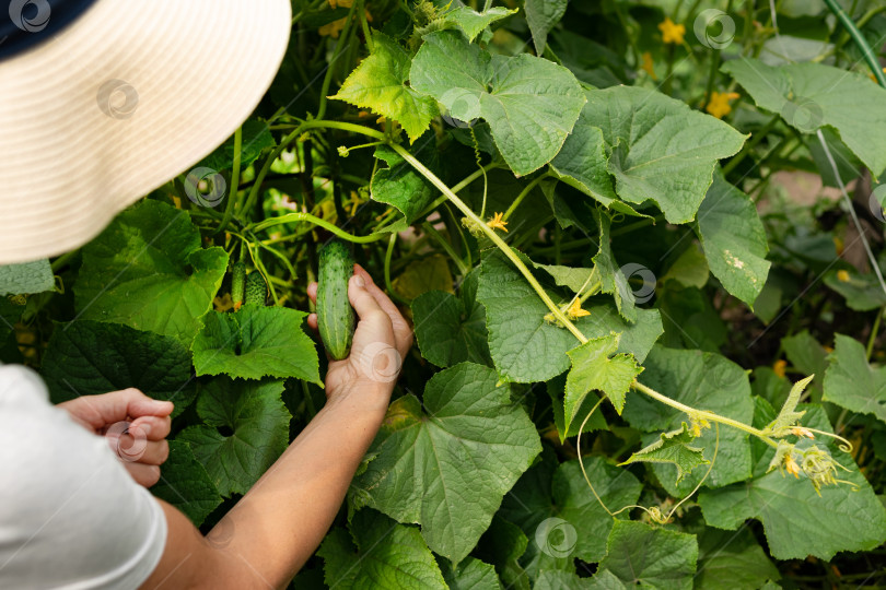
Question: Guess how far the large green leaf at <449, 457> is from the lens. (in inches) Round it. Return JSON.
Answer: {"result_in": 41}

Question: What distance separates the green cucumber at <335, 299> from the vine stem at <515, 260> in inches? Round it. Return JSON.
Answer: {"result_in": 7}

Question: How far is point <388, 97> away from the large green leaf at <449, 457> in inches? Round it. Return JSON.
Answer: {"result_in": 14}

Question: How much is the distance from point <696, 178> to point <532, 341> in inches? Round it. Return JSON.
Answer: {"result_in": 9}

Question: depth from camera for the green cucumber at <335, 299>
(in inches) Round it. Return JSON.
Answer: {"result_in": 41}

